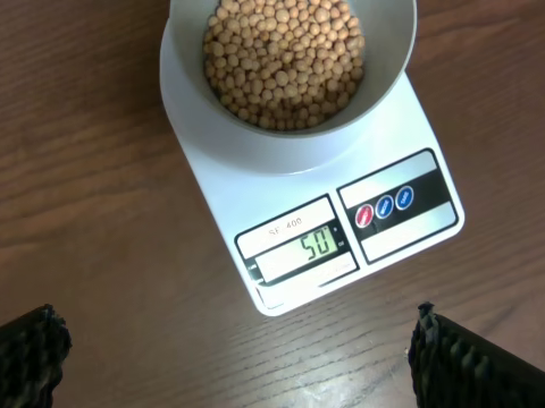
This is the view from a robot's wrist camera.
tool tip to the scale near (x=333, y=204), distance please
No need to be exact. about 16 cm
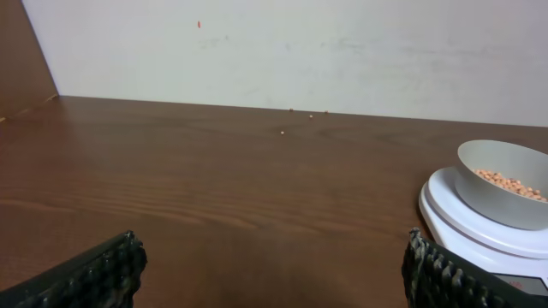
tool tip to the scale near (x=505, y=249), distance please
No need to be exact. about 29 cm
